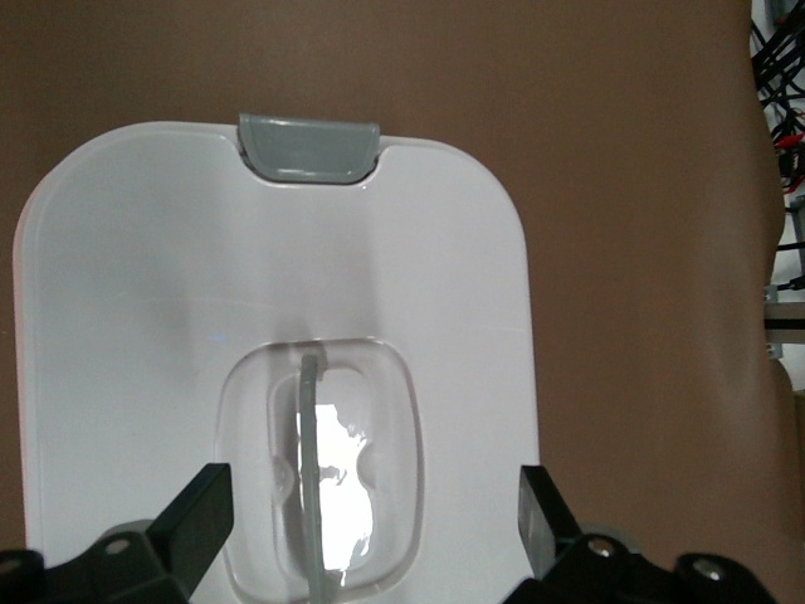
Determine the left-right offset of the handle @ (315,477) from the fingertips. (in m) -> Left by 0.030 m.
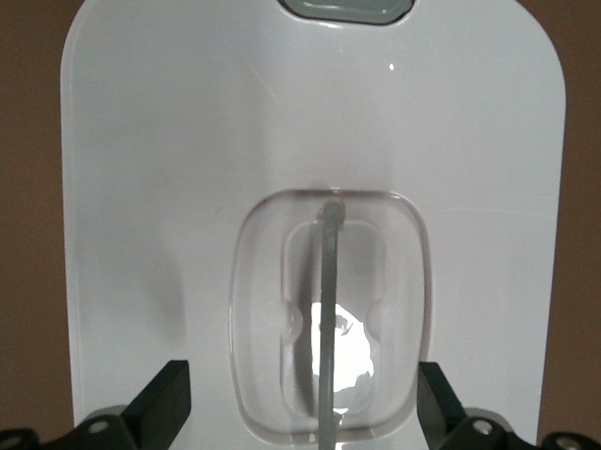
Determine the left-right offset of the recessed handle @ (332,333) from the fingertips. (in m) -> Right by 0.012 m.
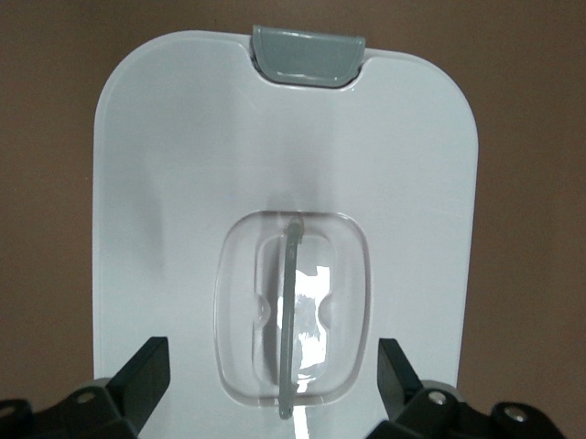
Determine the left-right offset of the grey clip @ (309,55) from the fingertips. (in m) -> Right by 0.018 m.
